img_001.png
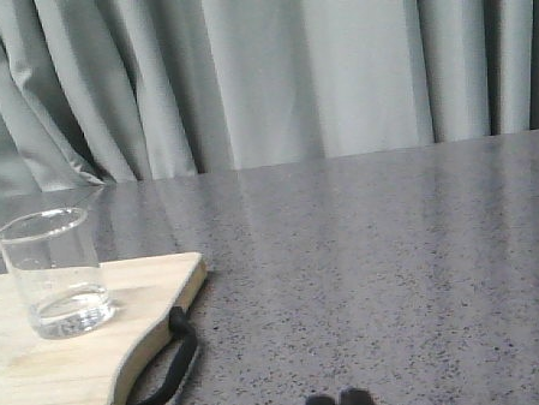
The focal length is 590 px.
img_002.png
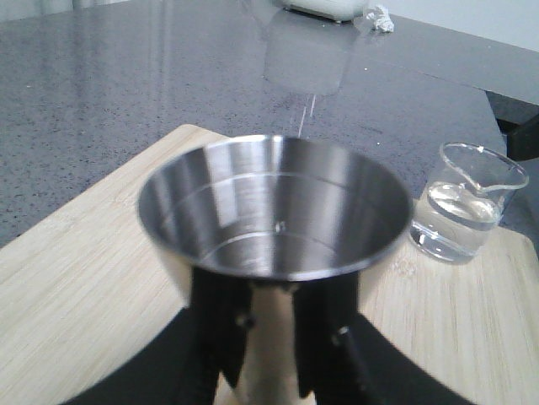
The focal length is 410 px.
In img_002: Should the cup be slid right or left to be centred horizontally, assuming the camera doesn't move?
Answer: Left.
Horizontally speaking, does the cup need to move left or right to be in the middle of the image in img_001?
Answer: Right.
